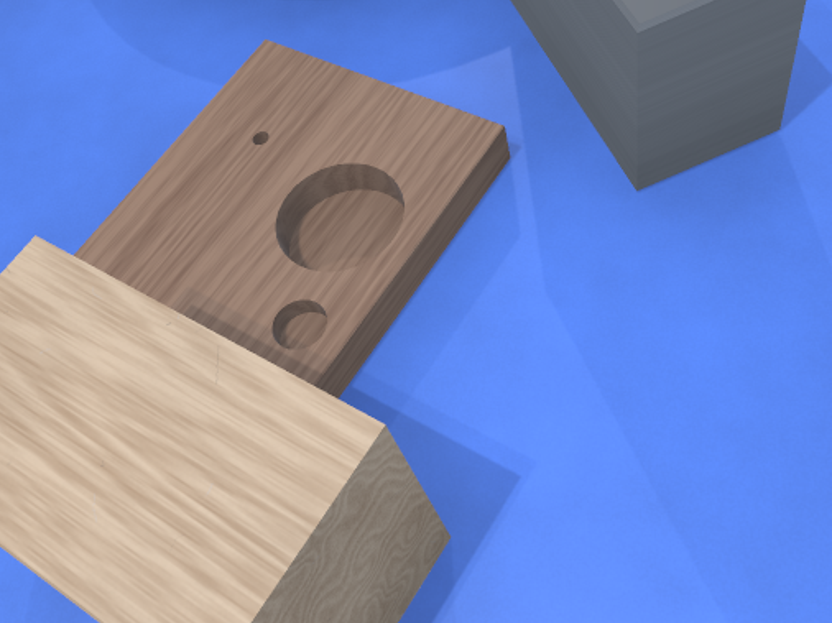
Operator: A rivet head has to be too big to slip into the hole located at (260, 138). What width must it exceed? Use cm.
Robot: Approximately 0.5 cm.
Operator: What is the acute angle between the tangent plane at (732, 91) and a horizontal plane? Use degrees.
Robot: Approximately 90 deg.
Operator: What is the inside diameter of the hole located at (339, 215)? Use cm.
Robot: Approximately 3.9 cm.
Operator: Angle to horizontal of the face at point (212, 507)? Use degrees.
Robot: Approximately 0 deg.
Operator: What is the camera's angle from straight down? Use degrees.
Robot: Approximately 33 deg.
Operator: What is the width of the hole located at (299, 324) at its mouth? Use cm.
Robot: Approximately 1.6 cm.
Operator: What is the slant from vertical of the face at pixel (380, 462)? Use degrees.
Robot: Approximately 0 deg.
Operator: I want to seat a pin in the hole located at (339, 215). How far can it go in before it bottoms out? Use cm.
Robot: Approximately 1.3 cm.
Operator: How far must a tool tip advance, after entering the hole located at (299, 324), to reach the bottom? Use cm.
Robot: Approximately 0.7 cm.
